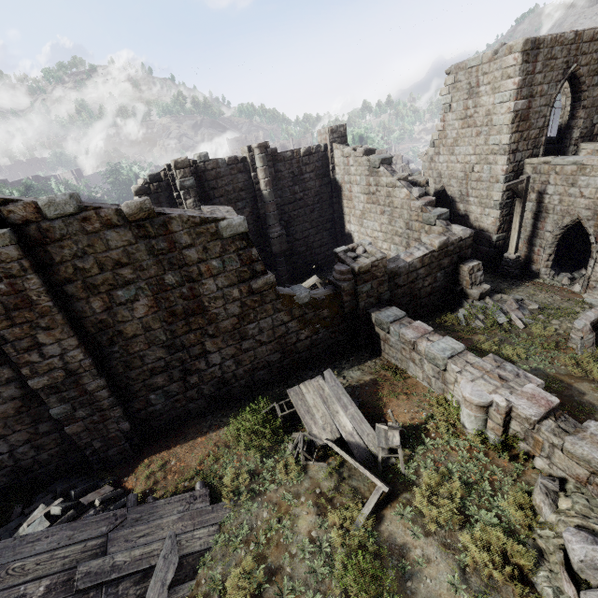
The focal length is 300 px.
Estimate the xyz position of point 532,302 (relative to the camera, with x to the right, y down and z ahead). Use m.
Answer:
(9.47, 0.13, 12.14)

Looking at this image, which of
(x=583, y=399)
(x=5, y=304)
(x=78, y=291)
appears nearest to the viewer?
(x=5, y=304)

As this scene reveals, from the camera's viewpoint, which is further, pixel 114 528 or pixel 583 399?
pixel 583 399

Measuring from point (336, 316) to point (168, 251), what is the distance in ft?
19.7

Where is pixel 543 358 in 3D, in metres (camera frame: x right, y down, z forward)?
(7.58, 1.84, 9.28)

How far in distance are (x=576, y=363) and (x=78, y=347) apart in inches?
540

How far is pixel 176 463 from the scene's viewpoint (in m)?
8.32

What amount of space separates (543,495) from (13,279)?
11423mm

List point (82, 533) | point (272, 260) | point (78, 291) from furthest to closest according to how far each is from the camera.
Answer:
point (272, 260) > point (78, 291) > point (82, 533)

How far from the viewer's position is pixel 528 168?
45.9 ft

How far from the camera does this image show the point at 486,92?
45.0ft

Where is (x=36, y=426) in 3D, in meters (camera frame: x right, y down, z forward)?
(-6.93, 3.37, 7.91)

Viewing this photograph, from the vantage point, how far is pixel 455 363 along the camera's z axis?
780cm

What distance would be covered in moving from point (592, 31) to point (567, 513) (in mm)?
18044

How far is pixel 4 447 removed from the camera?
7770mm

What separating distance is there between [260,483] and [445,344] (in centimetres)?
610

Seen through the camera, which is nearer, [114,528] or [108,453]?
[114,528]

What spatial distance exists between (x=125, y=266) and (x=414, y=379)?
893 centimetres

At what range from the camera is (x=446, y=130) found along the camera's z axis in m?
16.5

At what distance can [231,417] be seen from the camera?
8.91 meters

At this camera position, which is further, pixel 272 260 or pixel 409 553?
pixel 272 260

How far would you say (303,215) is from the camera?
19016 millimetres

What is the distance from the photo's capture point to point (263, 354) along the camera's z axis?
10.2 meters
